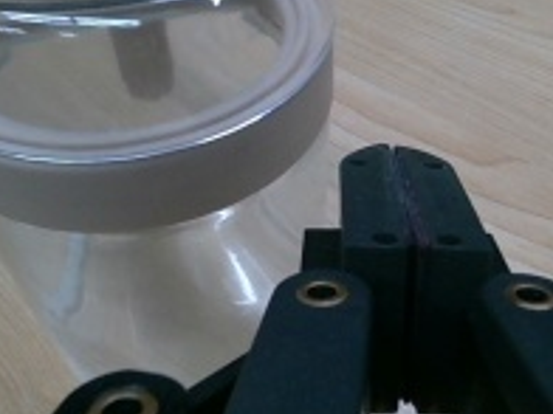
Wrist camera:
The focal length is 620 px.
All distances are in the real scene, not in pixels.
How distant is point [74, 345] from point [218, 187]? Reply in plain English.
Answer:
Straight line: 0.097 metres.
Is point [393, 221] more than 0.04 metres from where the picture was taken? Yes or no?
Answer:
yes
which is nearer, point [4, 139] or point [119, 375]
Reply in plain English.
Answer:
Pretty sure it's point [119, 375].
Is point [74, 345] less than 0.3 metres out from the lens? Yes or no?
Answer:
yes
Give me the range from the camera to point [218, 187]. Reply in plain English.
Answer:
The depth is 0.105 metres.
